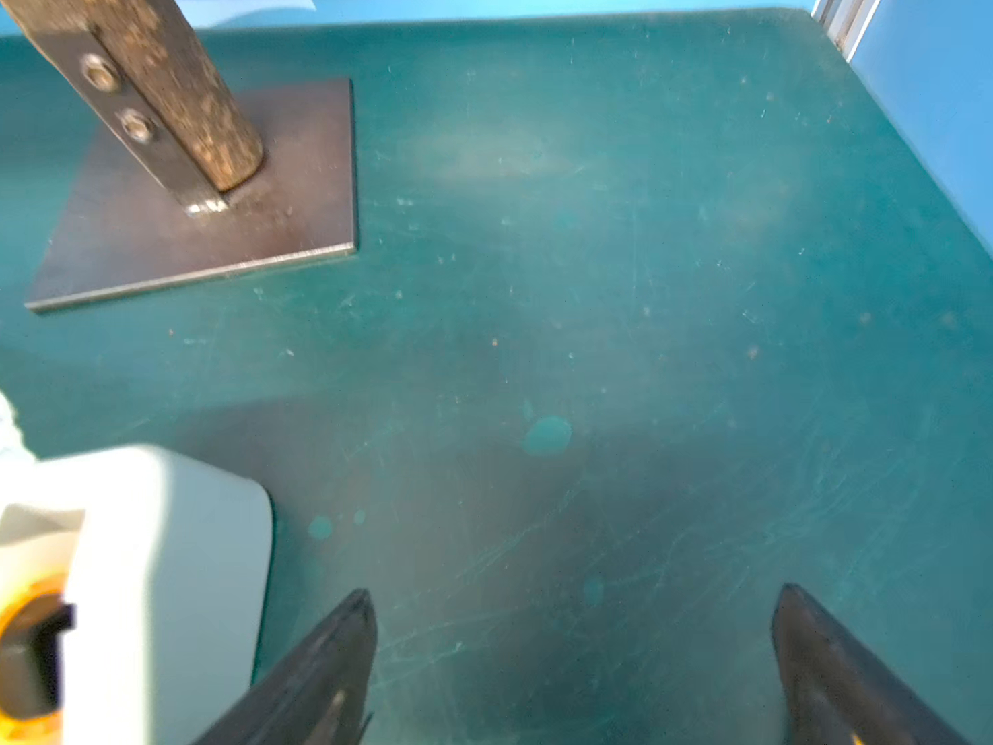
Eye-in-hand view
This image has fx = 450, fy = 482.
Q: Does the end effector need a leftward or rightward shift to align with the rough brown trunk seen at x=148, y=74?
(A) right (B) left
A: (B)
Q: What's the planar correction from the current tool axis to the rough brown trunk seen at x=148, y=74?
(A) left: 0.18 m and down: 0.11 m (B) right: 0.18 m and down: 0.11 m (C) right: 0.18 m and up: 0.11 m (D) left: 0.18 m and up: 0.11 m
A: (D)
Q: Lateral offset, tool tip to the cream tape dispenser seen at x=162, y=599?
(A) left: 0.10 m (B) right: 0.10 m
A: (A)
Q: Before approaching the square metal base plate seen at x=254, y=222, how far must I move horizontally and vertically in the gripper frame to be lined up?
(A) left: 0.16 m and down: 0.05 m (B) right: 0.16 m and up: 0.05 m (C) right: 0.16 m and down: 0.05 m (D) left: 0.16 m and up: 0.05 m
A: (D)
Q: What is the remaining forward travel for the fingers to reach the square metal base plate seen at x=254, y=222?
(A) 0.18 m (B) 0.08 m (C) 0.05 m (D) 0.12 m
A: (A)
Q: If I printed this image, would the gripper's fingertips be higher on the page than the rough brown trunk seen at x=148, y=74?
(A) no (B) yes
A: (A)
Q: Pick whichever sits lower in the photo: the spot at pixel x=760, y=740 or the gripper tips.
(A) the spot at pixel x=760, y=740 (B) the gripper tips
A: (A)
